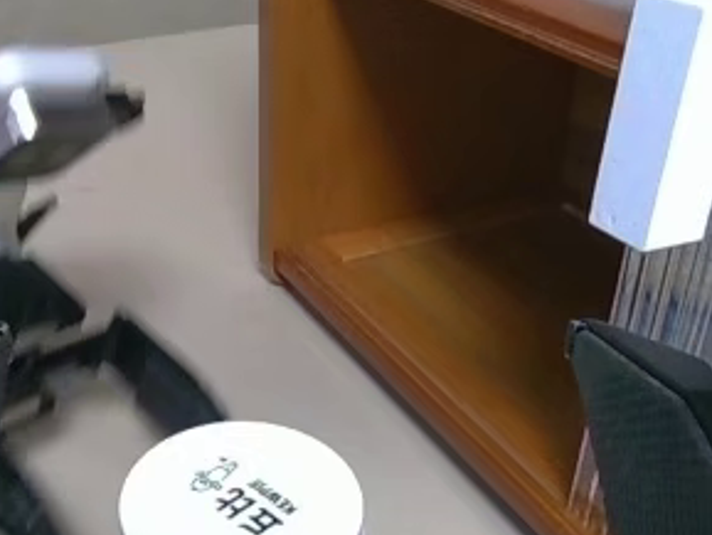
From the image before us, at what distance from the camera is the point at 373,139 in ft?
1.433

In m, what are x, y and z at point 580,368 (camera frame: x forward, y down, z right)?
(0.115, 0.012, 0.025)

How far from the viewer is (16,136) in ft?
0.881

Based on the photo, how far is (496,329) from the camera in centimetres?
40.6

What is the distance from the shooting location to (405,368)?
37.6 centimetres

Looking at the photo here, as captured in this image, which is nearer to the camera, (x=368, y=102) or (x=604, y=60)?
(x=604, y=60)

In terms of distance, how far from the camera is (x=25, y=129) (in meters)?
0.267

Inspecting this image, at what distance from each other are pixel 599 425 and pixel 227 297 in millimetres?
361

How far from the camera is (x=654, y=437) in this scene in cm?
9.5

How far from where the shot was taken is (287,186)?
0.427 m

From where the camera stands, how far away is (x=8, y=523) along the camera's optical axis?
0.902ft

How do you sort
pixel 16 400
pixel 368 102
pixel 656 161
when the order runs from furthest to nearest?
1. pixel 368 102
2. pixel 16 400
3. pixel 656 161

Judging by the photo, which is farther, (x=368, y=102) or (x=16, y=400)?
(x=368, y=102)

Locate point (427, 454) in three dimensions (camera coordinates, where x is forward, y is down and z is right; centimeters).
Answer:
(37.2, 7.1, 2.6)

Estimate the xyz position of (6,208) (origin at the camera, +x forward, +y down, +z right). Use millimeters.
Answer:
(307, -20, -114)

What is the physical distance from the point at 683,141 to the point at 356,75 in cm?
21.2

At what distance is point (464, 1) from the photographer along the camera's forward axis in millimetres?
318

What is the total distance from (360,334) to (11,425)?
146 mm

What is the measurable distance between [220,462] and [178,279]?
26.2cm

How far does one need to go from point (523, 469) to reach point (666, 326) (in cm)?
8.2

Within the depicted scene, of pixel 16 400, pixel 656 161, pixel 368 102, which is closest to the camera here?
pixel 656 161

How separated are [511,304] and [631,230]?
0.616 feet
